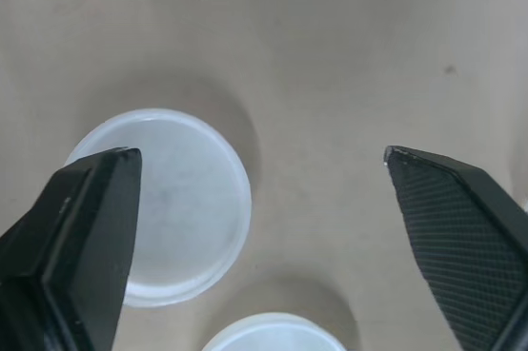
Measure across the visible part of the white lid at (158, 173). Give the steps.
True size ≈ 6.6 cm
Endpoints: (133, 111), (206, 289)
Size in the image = √((206 − 133)² + (289 − 111)²) = 192 px
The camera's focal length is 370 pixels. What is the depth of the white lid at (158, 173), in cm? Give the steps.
Distance = focal length × true size ÷ size in the image = 370 × 6.6 ÷ 192 = 12.7 cm
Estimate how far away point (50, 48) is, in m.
0.13
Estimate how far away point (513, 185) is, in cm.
14.8
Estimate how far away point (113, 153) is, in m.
0.09
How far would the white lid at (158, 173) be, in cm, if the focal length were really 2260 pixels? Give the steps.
Distance = focal length × true size ÷ size in the image = 2260 × 6.6 ÷ 192 = 77.7 cm
